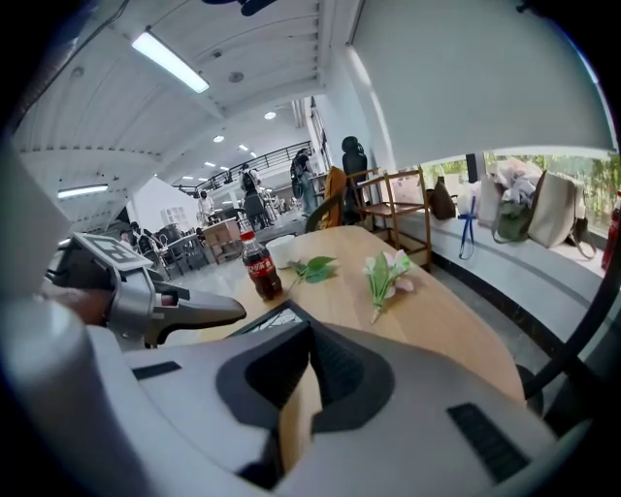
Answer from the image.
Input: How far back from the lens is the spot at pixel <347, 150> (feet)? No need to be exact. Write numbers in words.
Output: four feet
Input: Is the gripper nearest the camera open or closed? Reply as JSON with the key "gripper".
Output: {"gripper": "open"}
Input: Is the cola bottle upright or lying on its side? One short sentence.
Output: The cola bottle is standing upright on the table.
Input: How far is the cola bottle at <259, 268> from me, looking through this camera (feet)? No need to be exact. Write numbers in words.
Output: one foot
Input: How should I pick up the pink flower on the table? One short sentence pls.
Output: Grip it lightly by the stem so the petals don't get crushed.
